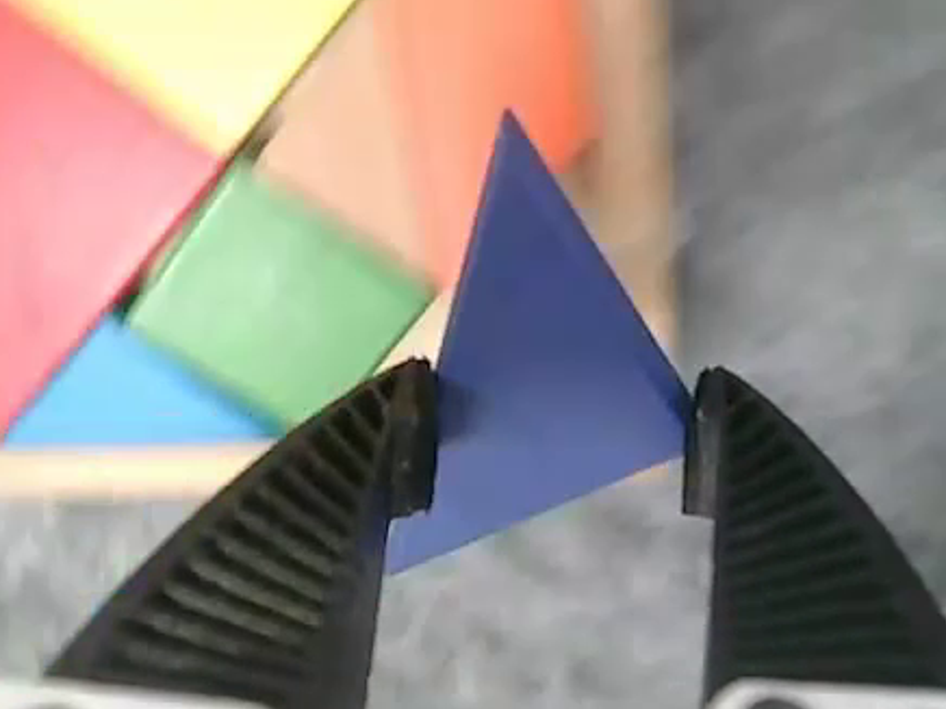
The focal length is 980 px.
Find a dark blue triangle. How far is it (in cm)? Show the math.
Pixel: (560, 400)
Endpoints: (442, 341), (689, 408)
Apparent size = √((689 - 442)² + (408 - 341)²) = 256 px
True size ≈ 3.2 cm
Depth = focal length × true size / apparent size = 980 × 3.2 / 256 = 12.2 cm
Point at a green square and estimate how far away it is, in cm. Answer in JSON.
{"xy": [276, 302], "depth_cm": 15.2}
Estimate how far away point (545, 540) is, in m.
0.179
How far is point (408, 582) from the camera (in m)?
0.184
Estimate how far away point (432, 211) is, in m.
0.146
